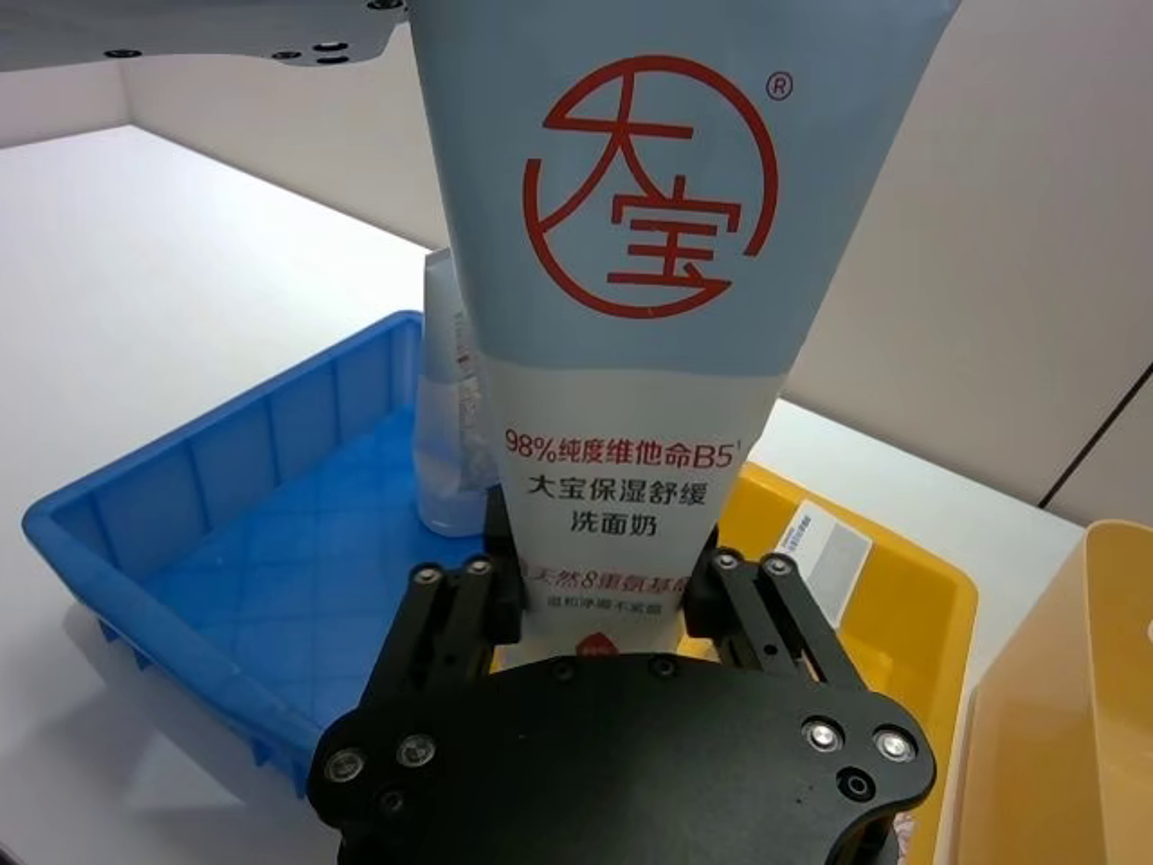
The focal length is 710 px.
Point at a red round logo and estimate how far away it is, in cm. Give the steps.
Pixel: (674, 215)
Edges: (650, 56), (650, 318)
Size in pixels = 318 - 56 = 262 px
Real size: about 3.6 cm
Distance = focal length * real size / size in pixels = 710 * 3.6 / 262 = 9.8 cm
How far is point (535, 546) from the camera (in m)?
0.14
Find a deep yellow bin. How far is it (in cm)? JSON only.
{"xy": [907, 629], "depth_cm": 36.8}
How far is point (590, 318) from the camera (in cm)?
10.7
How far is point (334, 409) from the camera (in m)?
0.42
